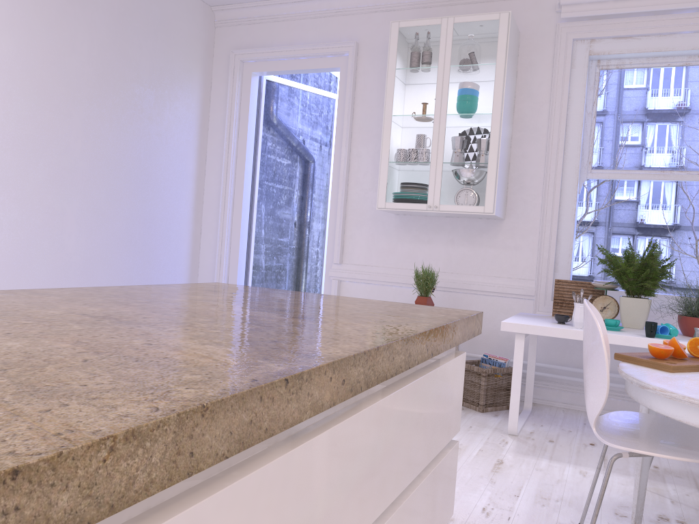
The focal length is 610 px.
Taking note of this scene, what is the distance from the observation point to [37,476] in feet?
0.91

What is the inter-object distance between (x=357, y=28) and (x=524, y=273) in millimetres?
2281

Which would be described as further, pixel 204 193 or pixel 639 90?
pixel 204 193

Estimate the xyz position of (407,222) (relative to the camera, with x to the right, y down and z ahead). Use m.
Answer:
(0.43, -0.29, 4.54)

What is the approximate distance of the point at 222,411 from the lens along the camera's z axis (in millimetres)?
411

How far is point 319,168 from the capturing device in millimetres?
5838

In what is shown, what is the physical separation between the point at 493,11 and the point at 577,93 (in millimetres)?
844

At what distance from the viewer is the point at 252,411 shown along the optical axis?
0.45m

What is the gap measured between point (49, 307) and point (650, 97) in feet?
13.7

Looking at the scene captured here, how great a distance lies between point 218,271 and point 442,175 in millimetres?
2199

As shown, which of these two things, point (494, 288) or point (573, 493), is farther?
point (494, 288)

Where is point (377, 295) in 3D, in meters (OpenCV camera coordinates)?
(0.21, 0.26, 4.64)

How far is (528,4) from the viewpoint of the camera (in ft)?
13.8

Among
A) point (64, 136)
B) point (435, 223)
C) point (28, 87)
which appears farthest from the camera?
point (435, 223)

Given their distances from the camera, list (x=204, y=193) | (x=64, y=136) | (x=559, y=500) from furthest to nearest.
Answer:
(x=204, y=193), (x=64, y=136), (x=559, y=500)

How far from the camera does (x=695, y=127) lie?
3.92 meters

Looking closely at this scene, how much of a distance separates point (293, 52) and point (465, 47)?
1570 millimetres

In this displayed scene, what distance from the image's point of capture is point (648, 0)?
383 cm

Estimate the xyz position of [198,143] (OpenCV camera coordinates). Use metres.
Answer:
(-1.29, -1.01, 5.17)

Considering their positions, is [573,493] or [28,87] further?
[28,87]

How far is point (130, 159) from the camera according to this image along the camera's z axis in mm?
4472

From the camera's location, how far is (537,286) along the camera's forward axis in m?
4.15

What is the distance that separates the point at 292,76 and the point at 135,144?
7.03 ft
